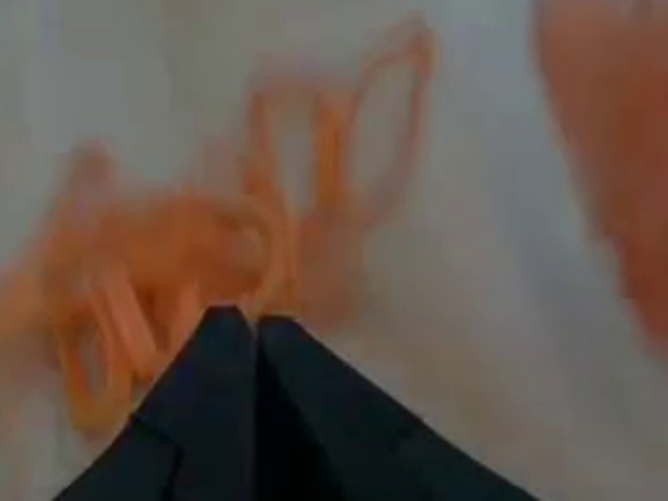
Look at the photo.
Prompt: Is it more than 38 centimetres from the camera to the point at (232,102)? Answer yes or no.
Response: no

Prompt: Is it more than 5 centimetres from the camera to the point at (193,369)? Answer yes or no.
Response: yes

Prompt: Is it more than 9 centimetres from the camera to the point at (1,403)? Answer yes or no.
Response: yes

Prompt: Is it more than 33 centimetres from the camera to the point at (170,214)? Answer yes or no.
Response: no

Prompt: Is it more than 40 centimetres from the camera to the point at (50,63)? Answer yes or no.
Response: no

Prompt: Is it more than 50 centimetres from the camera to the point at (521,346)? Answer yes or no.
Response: no

